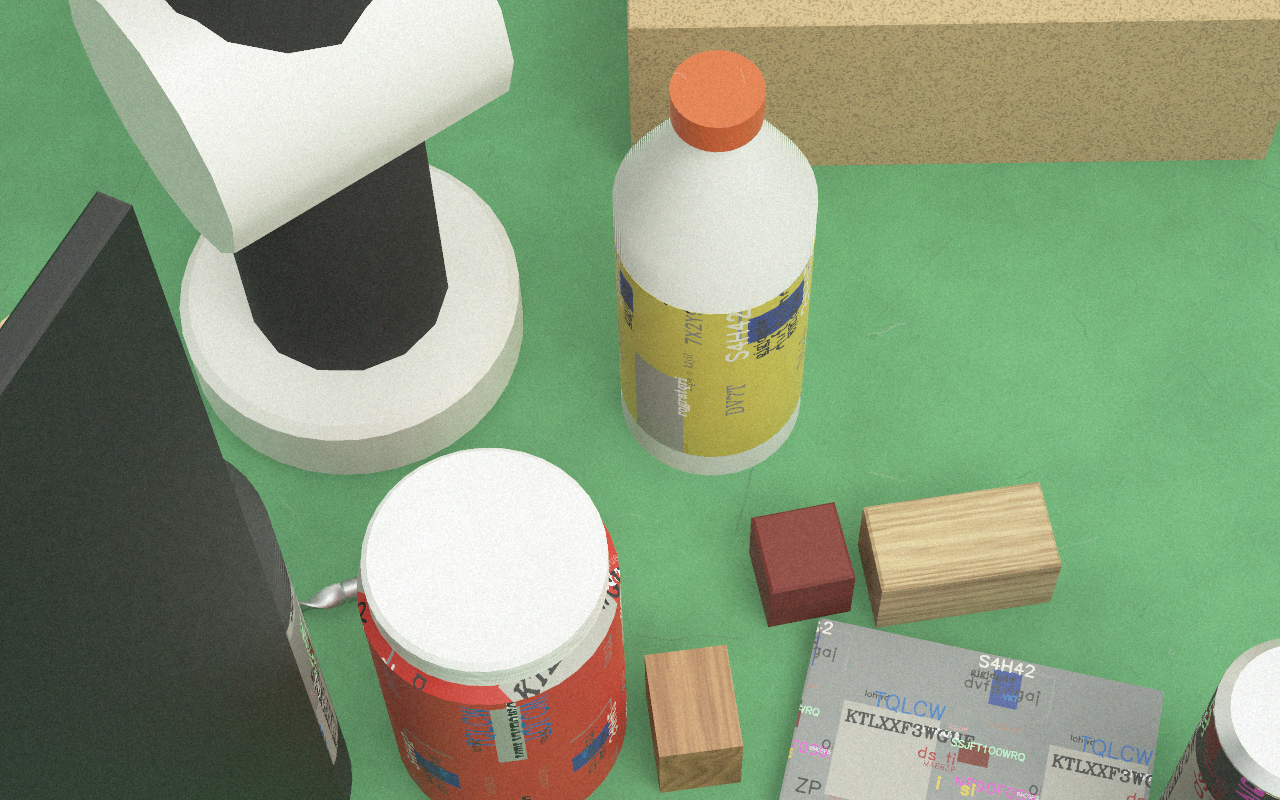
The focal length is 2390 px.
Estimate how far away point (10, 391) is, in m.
0.444
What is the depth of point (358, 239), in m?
0.811
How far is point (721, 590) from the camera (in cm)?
87.4
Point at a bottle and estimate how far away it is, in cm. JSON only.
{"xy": [713, 273], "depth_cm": 77.7}
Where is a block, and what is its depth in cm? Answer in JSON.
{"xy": [958, 554], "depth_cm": 84.3}
